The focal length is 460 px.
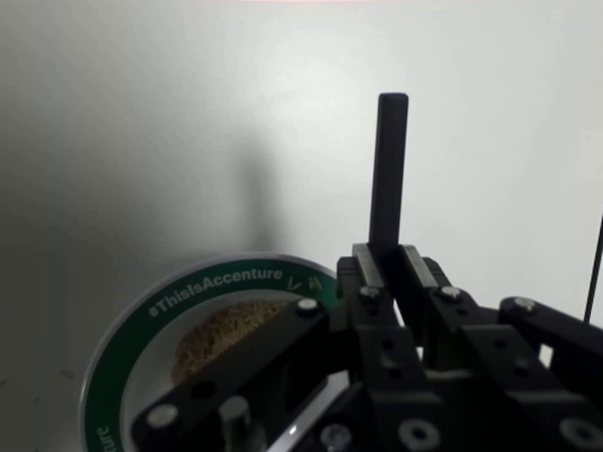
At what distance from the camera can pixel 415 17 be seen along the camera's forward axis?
27.9 cm

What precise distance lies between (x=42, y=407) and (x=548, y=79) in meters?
0.382

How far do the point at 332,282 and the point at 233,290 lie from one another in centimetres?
5.2

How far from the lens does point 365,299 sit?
0.414 feet

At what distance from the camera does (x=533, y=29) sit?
0.301 metres

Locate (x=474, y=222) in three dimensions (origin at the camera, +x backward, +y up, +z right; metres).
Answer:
(-0.318, 0.002, 0.121)

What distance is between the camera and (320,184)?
0.285 meters

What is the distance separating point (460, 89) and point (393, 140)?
165mm

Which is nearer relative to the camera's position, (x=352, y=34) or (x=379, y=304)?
(x=379, y=304)

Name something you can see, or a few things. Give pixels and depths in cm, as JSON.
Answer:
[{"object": "smooth white counter", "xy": [490, 157], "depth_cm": 31.2}]

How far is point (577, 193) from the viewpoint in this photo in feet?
1.103

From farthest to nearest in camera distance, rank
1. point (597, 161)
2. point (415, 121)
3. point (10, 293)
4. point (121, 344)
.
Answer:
point (597, 161), point (415, 121), point (10, 293), point (121, 344)

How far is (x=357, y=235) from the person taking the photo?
11.70 inches

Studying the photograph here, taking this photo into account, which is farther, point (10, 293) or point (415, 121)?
point (415, 121)

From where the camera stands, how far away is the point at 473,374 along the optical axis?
0.327 feet

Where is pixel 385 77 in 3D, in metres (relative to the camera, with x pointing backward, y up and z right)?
(-0.282, 0.092, 0.052)

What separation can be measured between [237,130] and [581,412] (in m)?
0.224

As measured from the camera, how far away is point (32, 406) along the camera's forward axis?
26.4 centimetres
